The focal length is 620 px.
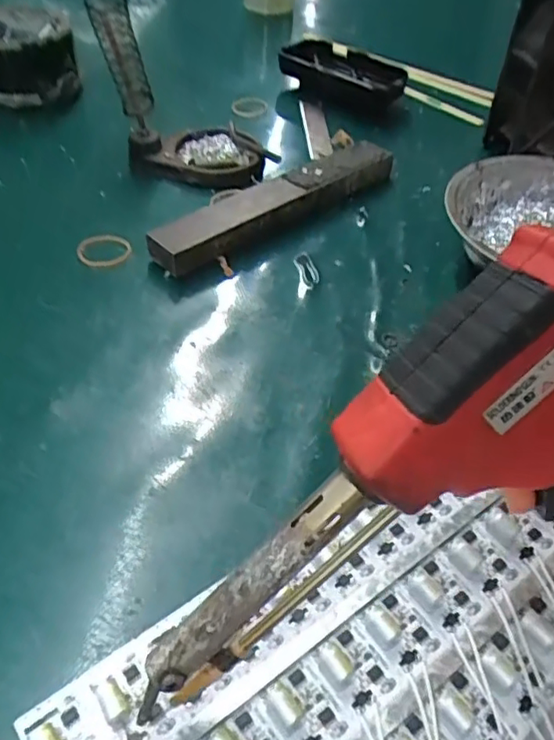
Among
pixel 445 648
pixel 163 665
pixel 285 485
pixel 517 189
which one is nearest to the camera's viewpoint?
pixel 163 665

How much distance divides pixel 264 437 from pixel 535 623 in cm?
13.3

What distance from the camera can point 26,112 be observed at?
0.515 meters

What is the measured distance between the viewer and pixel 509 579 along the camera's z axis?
0.792 feet

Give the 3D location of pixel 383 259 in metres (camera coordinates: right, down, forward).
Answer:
(0.067, -0.069, 0.384)

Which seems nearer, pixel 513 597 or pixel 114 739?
pixel 114 739

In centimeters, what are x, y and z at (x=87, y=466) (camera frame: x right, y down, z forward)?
(-8.4, 4.3, 27.3)

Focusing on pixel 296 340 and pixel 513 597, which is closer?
pixel 513 597

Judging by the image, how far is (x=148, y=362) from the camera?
1.034 feet

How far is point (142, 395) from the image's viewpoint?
30.1 cm

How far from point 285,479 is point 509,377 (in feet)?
0.462

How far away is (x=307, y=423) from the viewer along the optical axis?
0.293 meters

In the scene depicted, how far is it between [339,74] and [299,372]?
36.7 cm

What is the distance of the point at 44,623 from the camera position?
0.227 meters

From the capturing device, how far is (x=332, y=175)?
412mm

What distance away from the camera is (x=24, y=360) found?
1.045ft

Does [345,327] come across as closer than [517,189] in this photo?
Yes

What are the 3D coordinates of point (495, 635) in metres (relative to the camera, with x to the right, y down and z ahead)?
(0.081, 0.098, 0.226)

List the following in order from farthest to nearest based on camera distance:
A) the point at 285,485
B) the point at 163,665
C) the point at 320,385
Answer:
1. the point at 320,385
2. the point at 285,485
3. the point at 163,665

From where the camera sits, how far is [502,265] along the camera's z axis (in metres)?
0.159

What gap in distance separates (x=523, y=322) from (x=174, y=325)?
0.730 feet

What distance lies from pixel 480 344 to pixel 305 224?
26.4 centimetres

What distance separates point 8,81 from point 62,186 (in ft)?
0.454
